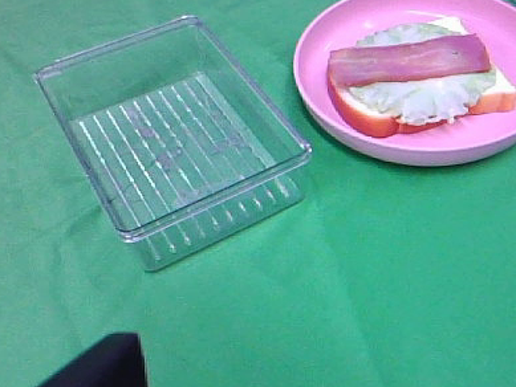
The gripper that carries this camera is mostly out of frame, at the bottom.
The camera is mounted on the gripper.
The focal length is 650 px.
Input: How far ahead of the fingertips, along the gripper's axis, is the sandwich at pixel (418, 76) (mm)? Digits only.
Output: 408
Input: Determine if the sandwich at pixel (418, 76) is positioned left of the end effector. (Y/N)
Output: N
